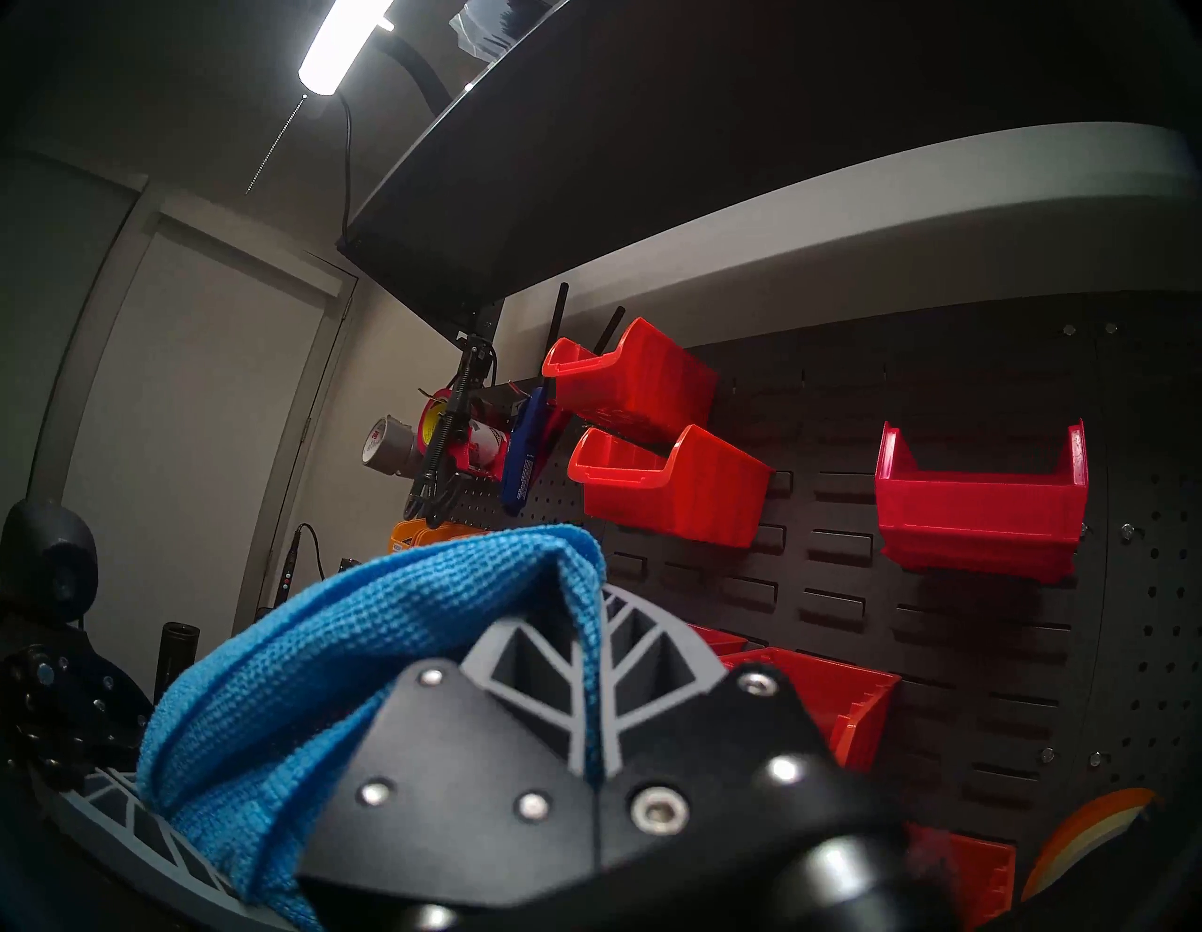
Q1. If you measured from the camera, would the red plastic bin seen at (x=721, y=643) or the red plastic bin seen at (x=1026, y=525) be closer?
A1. The red plastic bin seen at (x=1026, y=525)

